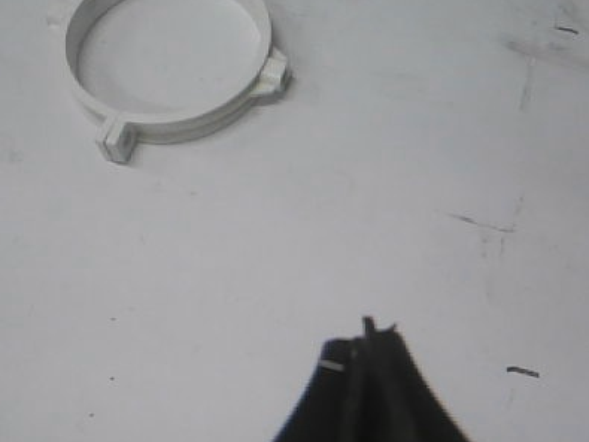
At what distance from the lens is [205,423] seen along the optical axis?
349mm

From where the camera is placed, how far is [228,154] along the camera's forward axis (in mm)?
410

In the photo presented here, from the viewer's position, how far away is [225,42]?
444 mm

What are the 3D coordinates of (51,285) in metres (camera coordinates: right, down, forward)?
(-0.121, 0.032, 0.382)

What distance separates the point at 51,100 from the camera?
0.43 meters

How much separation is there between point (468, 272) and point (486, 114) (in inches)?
3.89

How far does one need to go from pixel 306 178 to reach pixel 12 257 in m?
0.15

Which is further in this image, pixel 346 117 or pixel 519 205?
pixel 346 117

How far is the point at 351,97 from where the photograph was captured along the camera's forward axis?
0.42 meters

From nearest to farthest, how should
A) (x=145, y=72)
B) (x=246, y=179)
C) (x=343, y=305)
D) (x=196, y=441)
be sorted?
(x=196, y=441)
(x=343, y=305)
(x=246, y=179)
(x=145, y=72)

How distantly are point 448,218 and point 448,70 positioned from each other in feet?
0.32

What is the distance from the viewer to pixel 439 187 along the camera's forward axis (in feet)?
1.30

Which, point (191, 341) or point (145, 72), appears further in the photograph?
point (145, 72)

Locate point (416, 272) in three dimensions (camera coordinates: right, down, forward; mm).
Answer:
(63, 27, 375)

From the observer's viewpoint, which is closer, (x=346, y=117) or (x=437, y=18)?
(x=346, y=117)

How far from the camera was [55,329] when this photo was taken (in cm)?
37.2

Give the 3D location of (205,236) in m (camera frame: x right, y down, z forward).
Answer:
(-0.046, 0.008, 0.389)

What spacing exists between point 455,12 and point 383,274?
0.590 feet

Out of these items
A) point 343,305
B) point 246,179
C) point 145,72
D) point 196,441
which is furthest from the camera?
point 145,72

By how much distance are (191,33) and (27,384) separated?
0.713 ft

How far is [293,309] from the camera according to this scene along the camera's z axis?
1.213 feet

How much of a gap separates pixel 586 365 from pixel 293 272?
0.496ft

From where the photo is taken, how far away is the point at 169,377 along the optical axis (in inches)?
14.12
